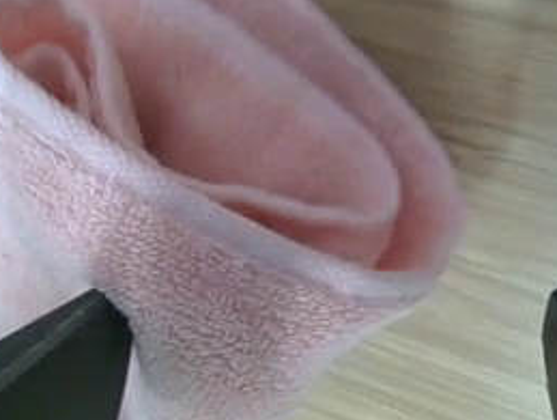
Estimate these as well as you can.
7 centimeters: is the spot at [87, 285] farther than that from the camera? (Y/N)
Y
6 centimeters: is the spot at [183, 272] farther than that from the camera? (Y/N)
Y
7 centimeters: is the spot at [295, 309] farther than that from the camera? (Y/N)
Y
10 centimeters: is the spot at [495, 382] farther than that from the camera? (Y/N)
Y
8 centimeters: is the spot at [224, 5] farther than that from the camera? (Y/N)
Y
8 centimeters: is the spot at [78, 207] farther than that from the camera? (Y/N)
Y
